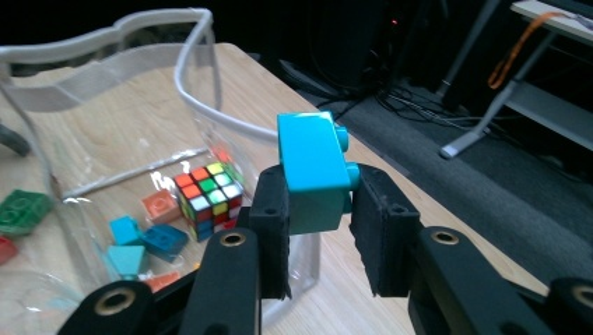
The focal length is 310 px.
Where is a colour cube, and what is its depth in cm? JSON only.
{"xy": [210, 191], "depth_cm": 32.2}
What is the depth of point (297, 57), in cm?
180.6
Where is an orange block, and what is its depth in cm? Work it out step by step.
Position in the image: (160, 203)
Edge pixels: (153, 193), (168, 222)
Span in pixels = √((168 - 153)² + (222 - 193)²) = 33 px
True span ≈ 3.7 cm
Depth = focal length × true span / span in pixels = 310 × 3.7 / 33 = 34.8 cm
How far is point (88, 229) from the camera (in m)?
0.327
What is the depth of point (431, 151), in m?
1.643
